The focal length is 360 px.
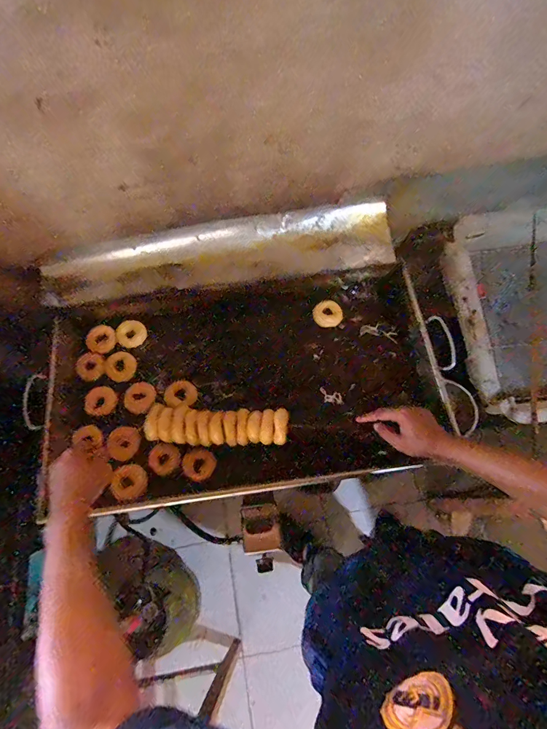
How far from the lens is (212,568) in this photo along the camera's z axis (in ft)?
5.001

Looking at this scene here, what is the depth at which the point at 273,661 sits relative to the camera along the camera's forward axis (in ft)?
4.262

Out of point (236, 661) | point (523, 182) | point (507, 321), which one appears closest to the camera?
point (523, 182)

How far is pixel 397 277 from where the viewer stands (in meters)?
0.854

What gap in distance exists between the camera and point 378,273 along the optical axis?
0.869m

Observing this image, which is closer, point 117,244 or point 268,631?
point 117,244

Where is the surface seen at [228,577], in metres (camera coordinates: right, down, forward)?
(-0.187, 0.896, 1.506)

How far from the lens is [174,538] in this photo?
1540 mm

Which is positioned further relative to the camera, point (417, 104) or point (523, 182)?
point (523, 182)

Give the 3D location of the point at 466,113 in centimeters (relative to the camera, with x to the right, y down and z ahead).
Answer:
(35.4, -46.1, 65.8)

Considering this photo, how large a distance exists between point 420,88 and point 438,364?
517 millimetres

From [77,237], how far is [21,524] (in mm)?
654

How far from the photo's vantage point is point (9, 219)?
0.752m

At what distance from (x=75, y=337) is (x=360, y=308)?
708mm

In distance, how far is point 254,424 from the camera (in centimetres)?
74.5

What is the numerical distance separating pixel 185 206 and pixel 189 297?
21.8 cm

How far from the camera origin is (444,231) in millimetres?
891

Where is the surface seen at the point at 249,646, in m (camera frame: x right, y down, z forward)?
(-0.090, 1.044, 1.326)

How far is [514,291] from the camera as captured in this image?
35.28 inches

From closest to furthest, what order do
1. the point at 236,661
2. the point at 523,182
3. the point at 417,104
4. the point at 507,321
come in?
the point at 417,104, the point at 523,182, the point at 507,321, the point at 236,661

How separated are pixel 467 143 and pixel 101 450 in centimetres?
100.3

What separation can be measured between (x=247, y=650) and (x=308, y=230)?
1448 millimetres

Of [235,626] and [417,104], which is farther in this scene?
[235,626]
